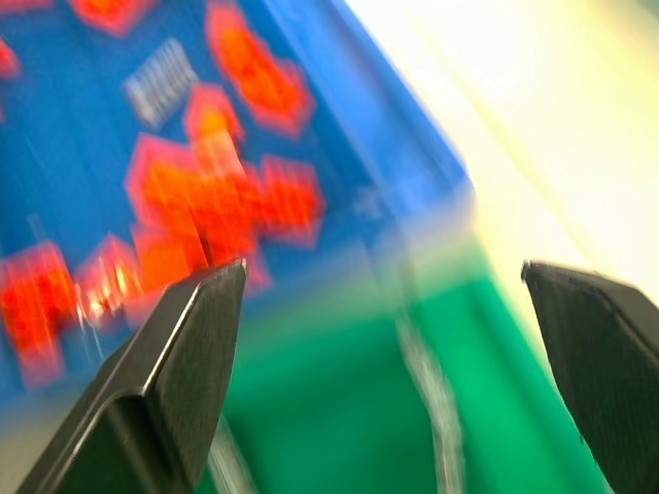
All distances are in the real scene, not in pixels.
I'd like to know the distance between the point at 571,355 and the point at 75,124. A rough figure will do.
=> About 28cm.
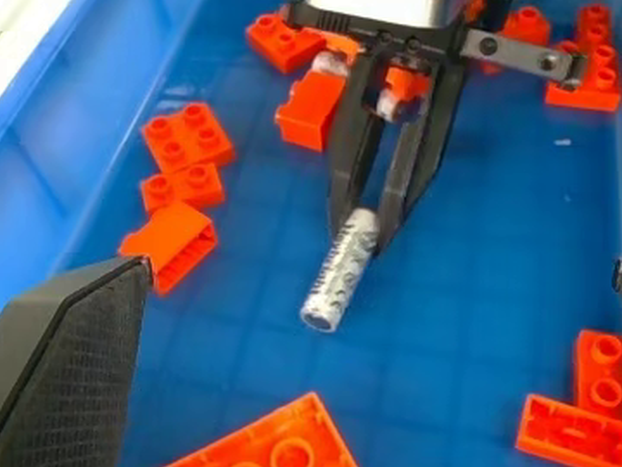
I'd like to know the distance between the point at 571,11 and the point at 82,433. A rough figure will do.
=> About 31cm.
